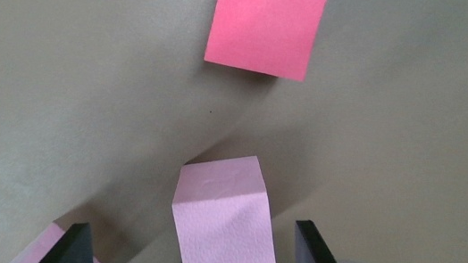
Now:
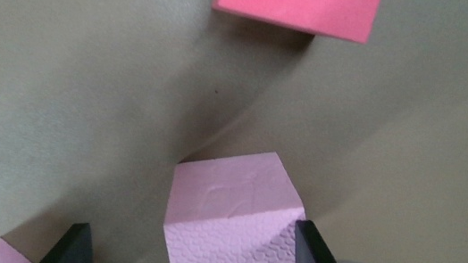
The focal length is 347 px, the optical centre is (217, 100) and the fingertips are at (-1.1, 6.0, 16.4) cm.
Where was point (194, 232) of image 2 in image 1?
[192, 209]
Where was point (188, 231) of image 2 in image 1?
[189, 208]
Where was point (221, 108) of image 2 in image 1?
[215, 124]
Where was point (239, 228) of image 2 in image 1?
[223, 207]
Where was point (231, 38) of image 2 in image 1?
[220, 74]
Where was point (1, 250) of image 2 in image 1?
[54, 231]
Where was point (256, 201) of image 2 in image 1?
[236, 189]
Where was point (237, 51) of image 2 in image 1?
[224, 83]
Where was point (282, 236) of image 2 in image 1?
[253, 212]
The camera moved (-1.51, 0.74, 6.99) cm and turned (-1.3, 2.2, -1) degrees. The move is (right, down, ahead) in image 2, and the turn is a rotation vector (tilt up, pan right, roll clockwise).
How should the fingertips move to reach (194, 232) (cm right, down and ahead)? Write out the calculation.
Same point in image 1: (192, 209)
Lens distortion: small
Corrected for the turn = (192, 209) rotated by (1.3, -2.2, 1) degrees = (177, 200)
Shift in y = 200 - 232 = -32 px
Pixels from centre = 200 - 100 = 100 px
Depth = (focal length × move down - pixels from centre × move ahead) / shift = (347 × 0.74 - 100 × 6.99) / (-32) = (256.78 - 699) / (-32) = -442.22 / (-32) = 13.8 cm
Right of the camera = (x - centre x) × depth / focal length = (194 - 217) × 13.8 / 347 = -0.9 cm
Down from the camera = (y - centre y) × depth / focal length = (232 - 100) × 13.8 / 347 = 5.2 cm
Offset = (right, down, depth) - fingertips = (-0.9, 5.2, 13.8) - (-1.1, 6.0, 16.4) = (0.2, -0.8, -2.6) cm
If I closed now, would that point be between the fingertips? yes
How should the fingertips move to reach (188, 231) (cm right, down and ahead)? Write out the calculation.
Same point in image 1: (189, 208)
Lens distortion: small
Corrected for the turn = (189, 208) rotated by (1.3, -2.2, 1) degrees = (174, 199)
Shift in y = 199 - 231 = -32 px
Pixels from centre = 199 - 100 = 99 px
Depth = (focal length × move down - pixels from centre × move ahead) / shift = (347 × 0.74 - 99 × 6.99) / (-32) = (256.78 - 692.01) / (-32) = -435.23 / (-32) = 13.6 cm
Right of the camera = (x - centre x) × depth / focal length = (188 - 217) × 13.6 / 347 = -1.1 cm
Down from the camera = (y - centre y) × depth / focal length = (231 - 100) × 13.6 / 347 = 5.1 cm
Offset = (right, down, depth) - fingertips = (-1.1, 5.1, 13.6) - (-1.1, 6.0, 16.4) = (0.0, -0.9, -2.8) cm
If I closed now, would that point be between the fingertips? maybe
